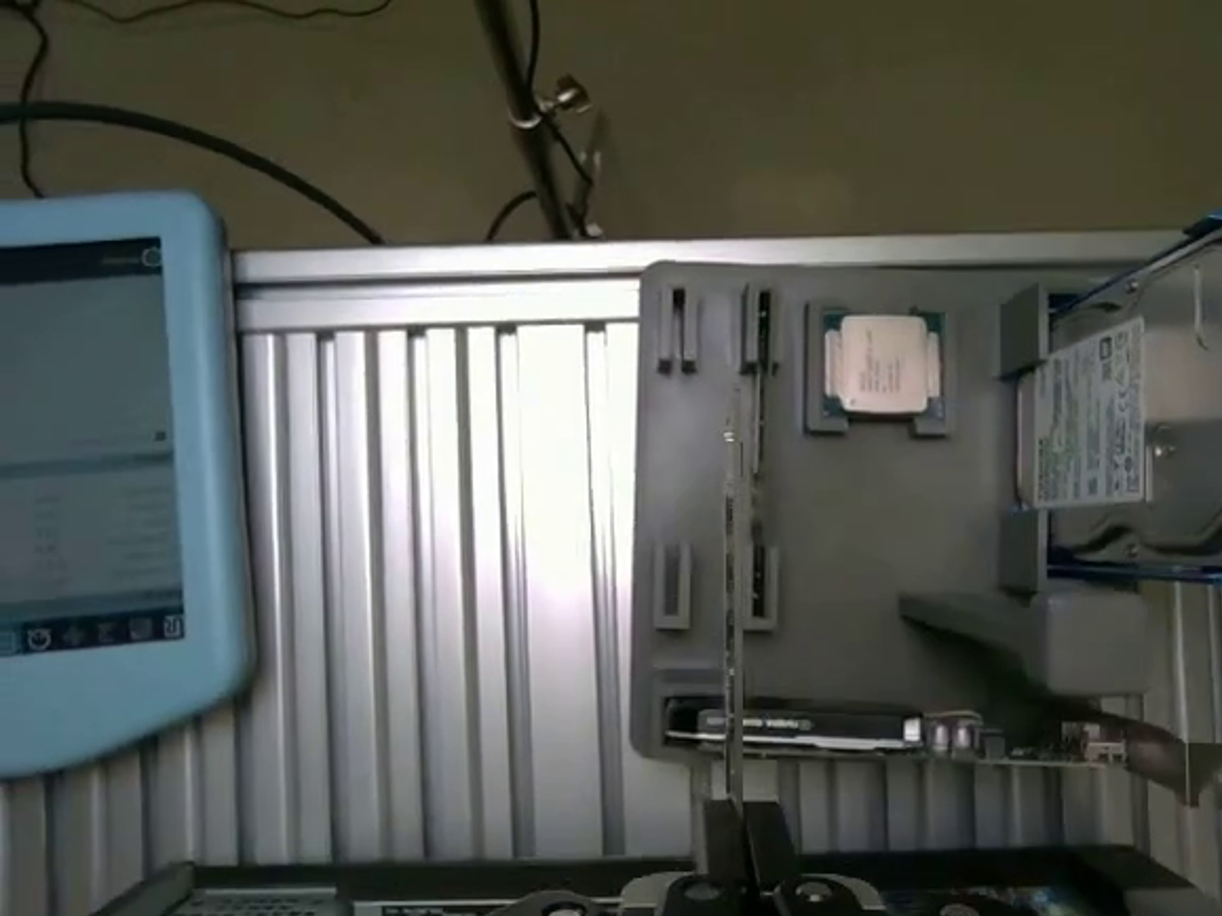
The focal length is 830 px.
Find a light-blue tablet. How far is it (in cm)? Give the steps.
Position in the image: (96, 475)
Endpoints: (126, 195), (126, 746)
Span in pixels = 746 − 195 = 551 px
True span ≈ 22.0 cm
Distance = focal length × true span ÷ span in pixels = 830 × 22.0 ÷ 551 = 33.1 cm
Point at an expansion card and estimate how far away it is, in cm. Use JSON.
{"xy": [845, 731], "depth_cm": 28.7}
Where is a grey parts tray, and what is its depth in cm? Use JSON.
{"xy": [697, 486], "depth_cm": 36.4}
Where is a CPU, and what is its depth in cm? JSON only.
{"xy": [876, 366], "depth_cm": 35.4}
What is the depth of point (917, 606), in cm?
34.4
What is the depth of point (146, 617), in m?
0.327
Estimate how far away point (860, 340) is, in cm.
35.5
